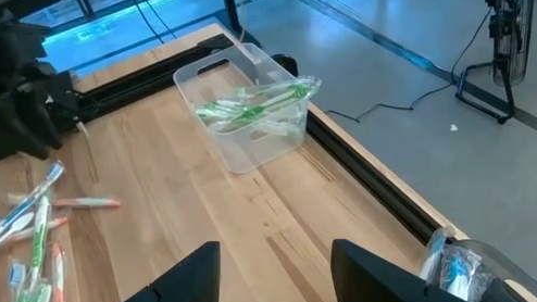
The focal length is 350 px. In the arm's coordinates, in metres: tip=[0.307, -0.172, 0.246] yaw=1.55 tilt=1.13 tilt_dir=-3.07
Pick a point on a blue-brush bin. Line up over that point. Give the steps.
Blue-brush bin: at (459, 273)
Where the gripper would land: below the image
Gap right in the image: about 0.118 m
Gap up in the image: about 0.076 m
Image right, in the arm's axes = (cos(yaw), sin(yaw)) = (cos(1.55), sin(1.55)) = (0.021, 1.000)
Image up, in the arm's axes = (-sin(yaw), cos(yaw)) = (-1.000, 0.021)
Move = gap right * image right + gap up * image up = 0.118 * (0.021, 1.000) + 0.076 * (-1.000, 0.021) = (-0.074, 0.120) m
New position = tip + move = (0.307, -0.172) + (-0.074, 0.120) = (0.233, -0.052) m
Distance to move = sqrt((-0.074)^2 + 0.120^2) = 0.141 m
Already lined up (within 0.02 m)? 0.141 >= 0.02, so no
